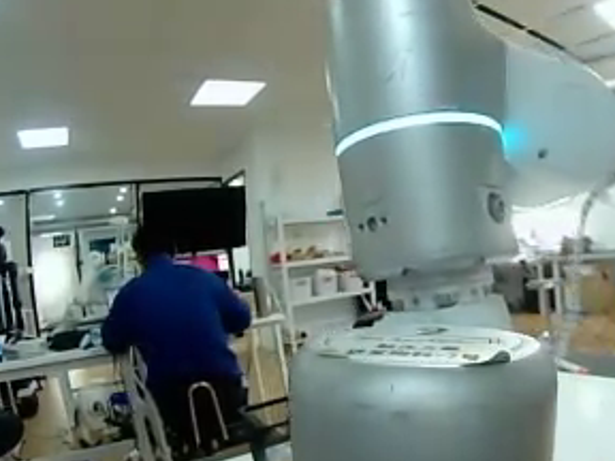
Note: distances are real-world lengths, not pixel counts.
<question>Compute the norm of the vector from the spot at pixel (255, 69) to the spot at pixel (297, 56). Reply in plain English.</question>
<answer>Straight-line distance, the spot at pixel (255, 69) to the spot at pixel (297, 56): 40.9 cm.</answer>
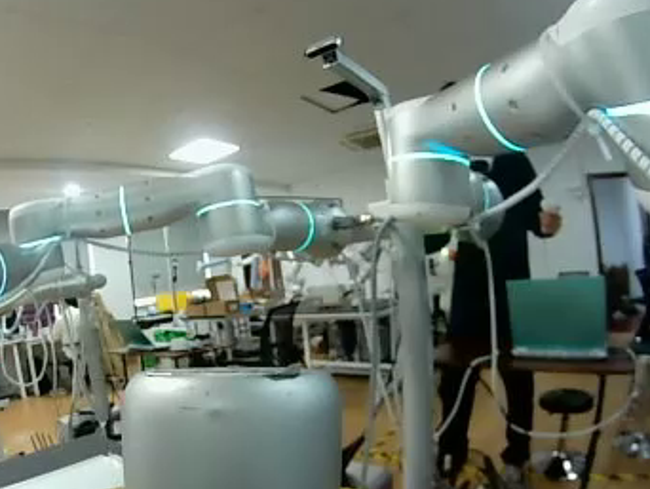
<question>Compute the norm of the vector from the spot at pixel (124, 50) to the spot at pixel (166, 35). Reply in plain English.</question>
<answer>Straight-line distance, the spot at pixel (124, 50) to the spot at pixel (166, 35): 29.8 cm.</answer>
